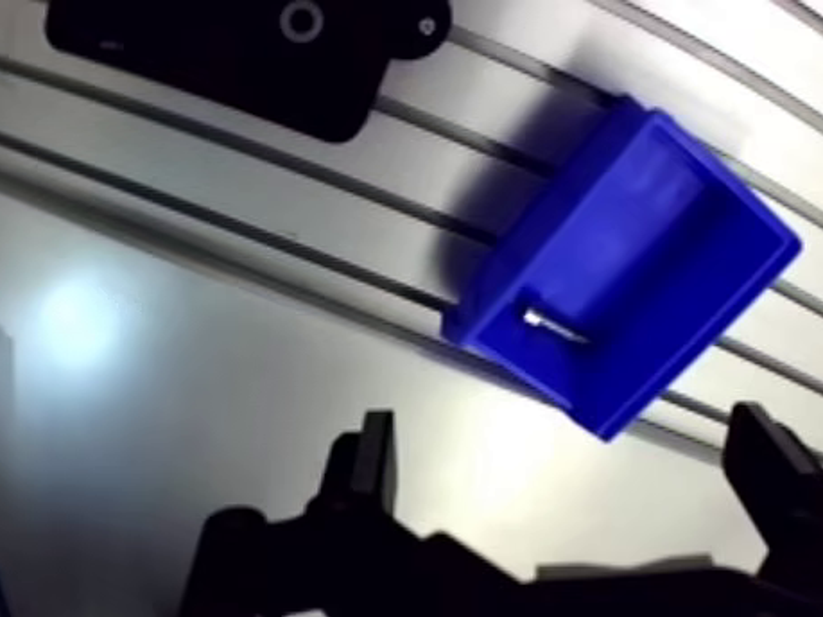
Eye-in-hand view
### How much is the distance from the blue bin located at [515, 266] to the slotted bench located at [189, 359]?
The estimated distance from the slotted bench to the blue bin is 23.2 cm.

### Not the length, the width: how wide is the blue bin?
Width-wise, the blue bin comes in at 11.8 cm.

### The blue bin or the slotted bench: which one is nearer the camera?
Depth-wise, of the blue bin and the slotted bench, the nearer is the blue bin.

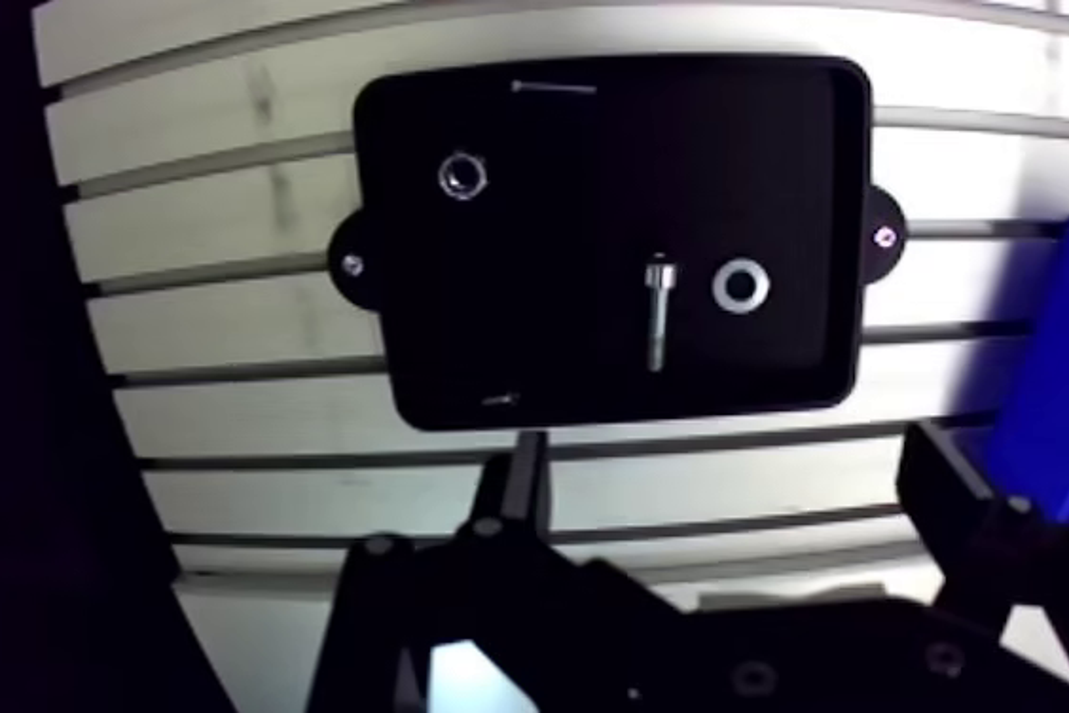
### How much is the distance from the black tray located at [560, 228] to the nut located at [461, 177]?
The estimated distance from the nut to the black tray is 4.4 cm.

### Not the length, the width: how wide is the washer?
Width-wise, the washer comes in at 2.3 cm.

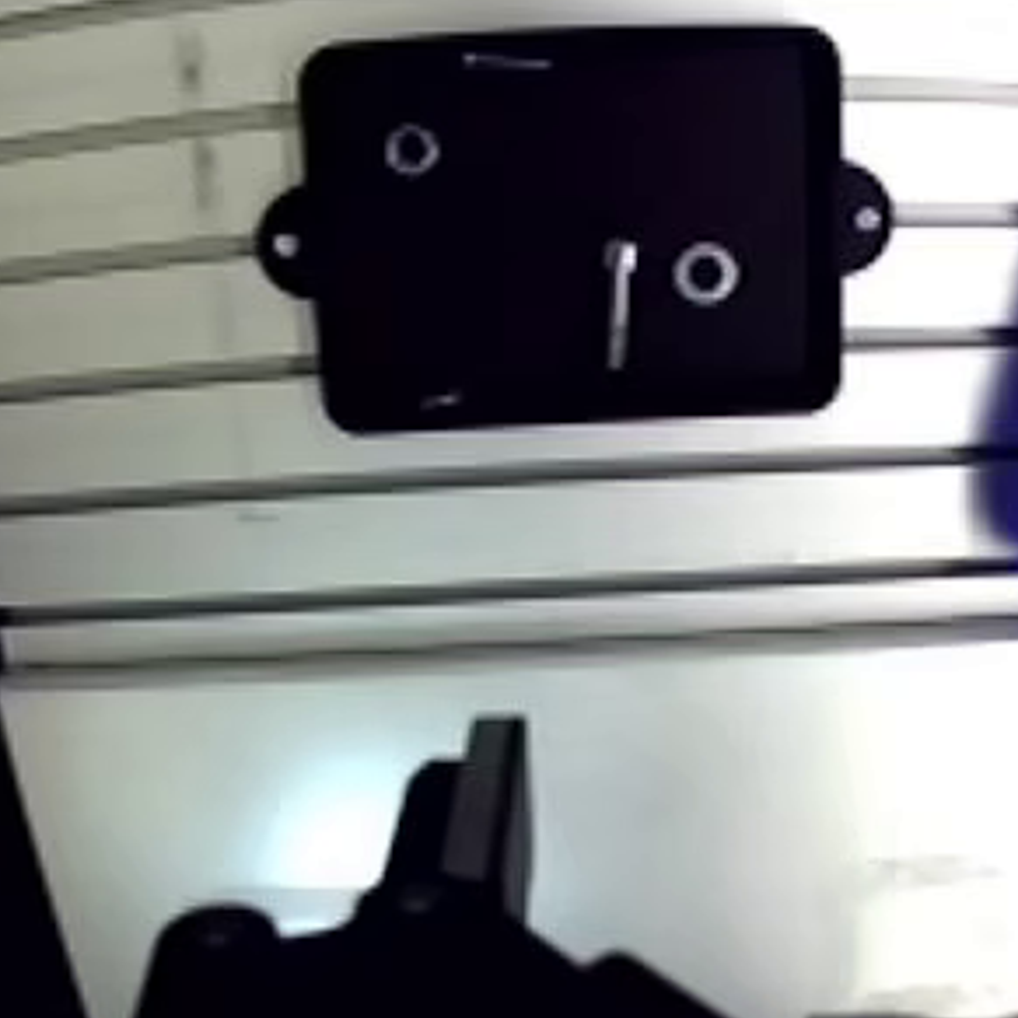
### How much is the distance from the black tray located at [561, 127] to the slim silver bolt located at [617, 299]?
The estimated distance from the slim silver bolt to the black tray is 6.9 cm.

